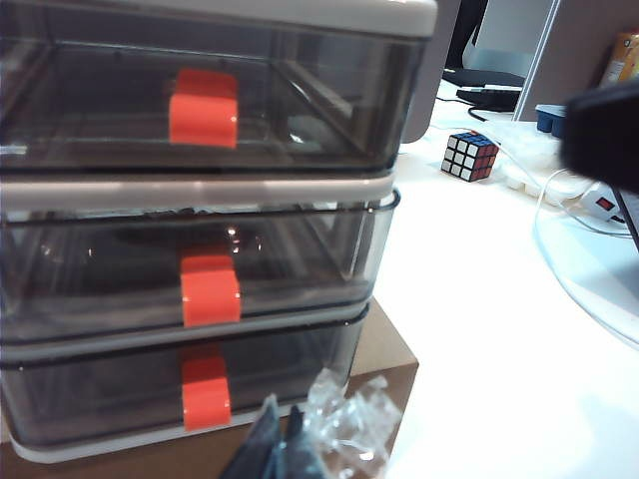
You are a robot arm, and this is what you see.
> camera to the drawer located at (200, 230) distance pls
Around 14.3 cm.
> Depth to the spot at (190, 400), please.
I'd estimate 15.8 cm.
> Looking at this photo, what's the depth of the spot at (237, 385)?
Maybe 18.0 cm.
> what is distance between the spot at (12, 301) and the drawer located at (200, 230)
~5.8 cm
